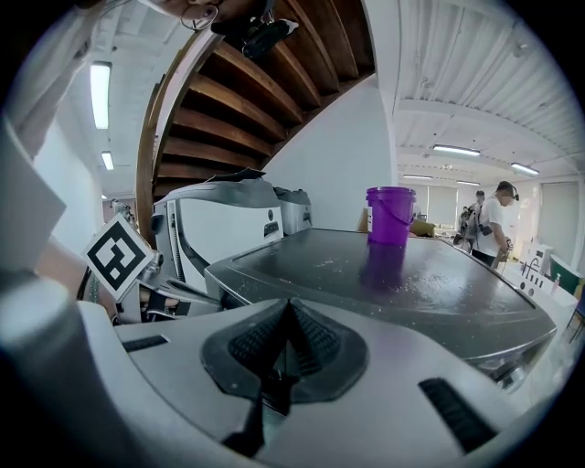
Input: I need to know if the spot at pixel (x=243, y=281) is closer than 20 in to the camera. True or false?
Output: True
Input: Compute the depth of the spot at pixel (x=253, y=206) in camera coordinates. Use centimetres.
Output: I'd estimate 53 cm.
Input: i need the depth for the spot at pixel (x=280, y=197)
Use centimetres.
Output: Estimated at 115 cm.
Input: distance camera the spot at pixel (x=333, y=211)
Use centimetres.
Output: About 152 cm.
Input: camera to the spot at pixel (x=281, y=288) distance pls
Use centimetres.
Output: Estimated at 19 cm.
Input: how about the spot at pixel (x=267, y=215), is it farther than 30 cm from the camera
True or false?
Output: True
